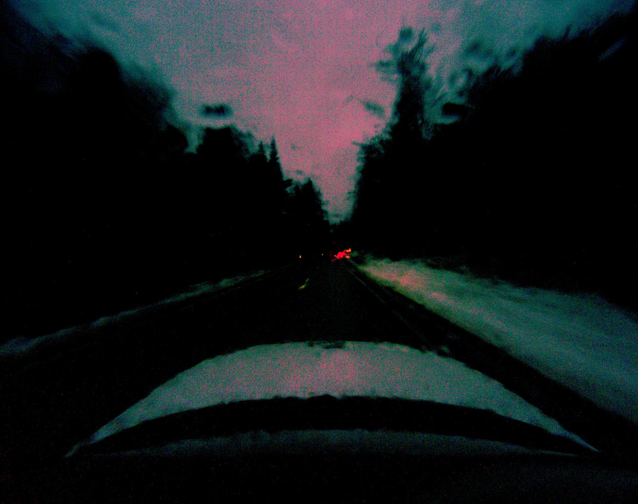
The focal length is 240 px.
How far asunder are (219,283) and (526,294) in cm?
1298

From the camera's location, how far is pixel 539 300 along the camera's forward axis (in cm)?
548

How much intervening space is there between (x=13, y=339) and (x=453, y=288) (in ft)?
37.1

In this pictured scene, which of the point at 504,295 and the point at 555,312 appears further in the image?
the point at 504,295

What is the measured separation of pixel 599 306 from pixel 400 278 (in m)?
7.34

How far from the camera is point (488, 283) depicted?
750cm

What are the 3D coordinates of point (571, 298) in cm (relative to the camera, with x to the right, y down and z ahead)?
(538, 102, 518)

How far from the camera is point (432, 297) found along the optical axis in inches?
292

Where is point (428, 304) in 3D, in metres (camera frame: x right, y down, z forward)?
(2.74, 1.39, 6.22)

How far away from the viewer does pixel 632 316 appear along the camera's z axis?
3.91m

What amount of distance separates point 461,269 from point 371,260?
15.9m

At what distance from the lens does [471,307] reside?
5.85m

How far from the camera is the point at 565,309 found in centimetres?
465

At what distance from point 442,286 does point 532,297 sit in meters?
3.19

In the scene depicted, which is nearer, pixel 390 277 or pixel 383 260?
pixel 390 277

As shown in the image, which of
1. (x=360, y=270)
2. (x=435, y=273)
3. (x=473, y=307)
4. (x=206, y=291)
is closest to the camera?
(x=473, y=307)

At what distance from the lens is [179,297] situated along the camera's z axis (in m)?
9.15

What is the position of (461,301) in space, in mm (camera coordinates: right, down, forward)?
(3664, 1346, 6358)

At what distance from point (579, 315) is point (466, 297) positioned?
2581 mm

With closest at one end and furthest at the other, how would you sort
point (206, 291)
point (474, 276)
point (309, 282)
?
1. point (474, 276)
2. point (206, 291)
3. point (309, 282)

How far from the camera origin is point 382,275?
14033 millimetres

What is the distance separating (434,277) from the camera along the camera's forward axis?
1049 centimetres

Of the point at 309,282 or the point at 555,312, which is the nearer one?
the point at 555,312
